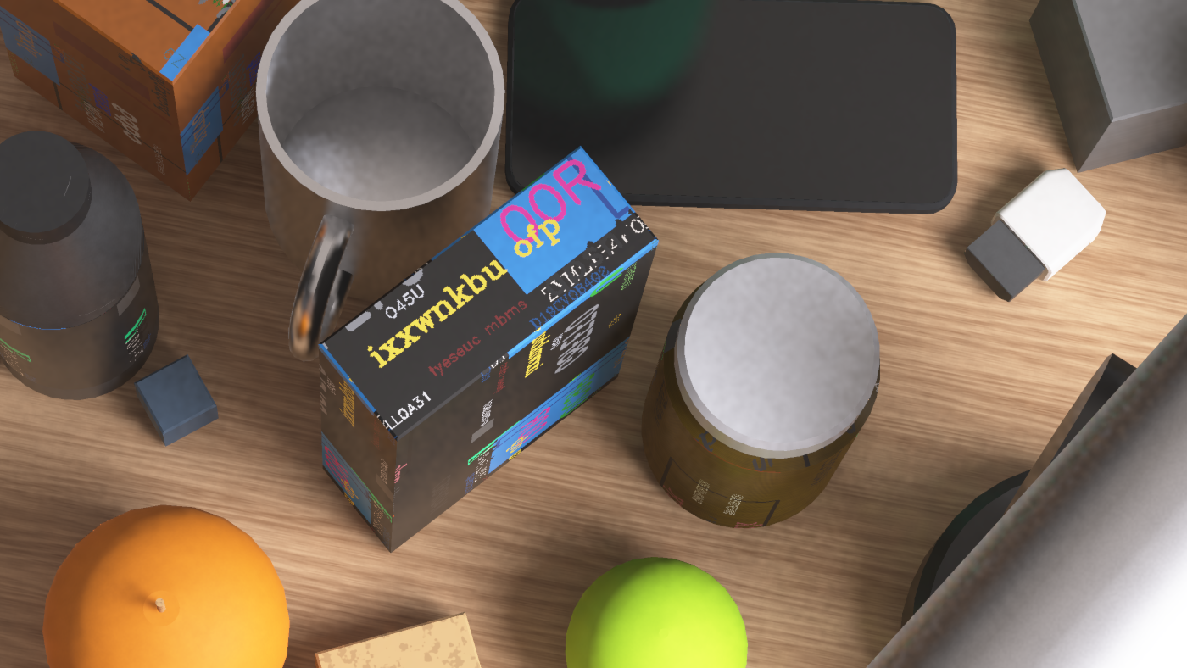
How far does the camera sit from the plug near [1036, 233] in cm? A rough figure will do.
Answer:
122 centimetres.
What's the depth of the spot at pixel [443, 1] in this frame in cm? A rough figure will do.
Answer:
113 centimetres.
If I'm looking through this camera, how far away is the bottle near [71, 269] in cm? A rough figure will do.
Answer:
109 centimetres.
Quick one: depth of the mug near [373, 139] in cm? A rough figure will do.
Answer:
123 centimetres.
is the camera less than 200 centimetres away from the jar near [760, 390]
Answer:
Yes.
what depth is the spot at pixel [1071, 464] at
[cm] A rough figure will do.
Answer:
81 centimetres.
